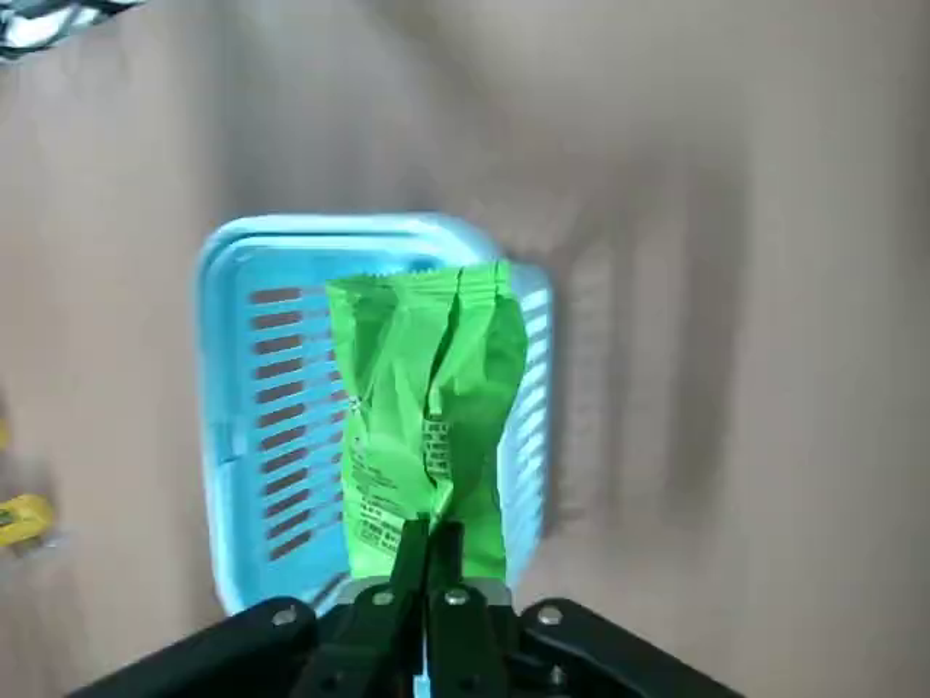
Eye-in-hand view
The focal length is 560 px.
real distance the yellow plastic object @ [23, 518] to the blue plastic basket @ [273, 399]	74.0 cm.
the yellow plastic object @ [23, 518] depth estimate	88.2 cm.
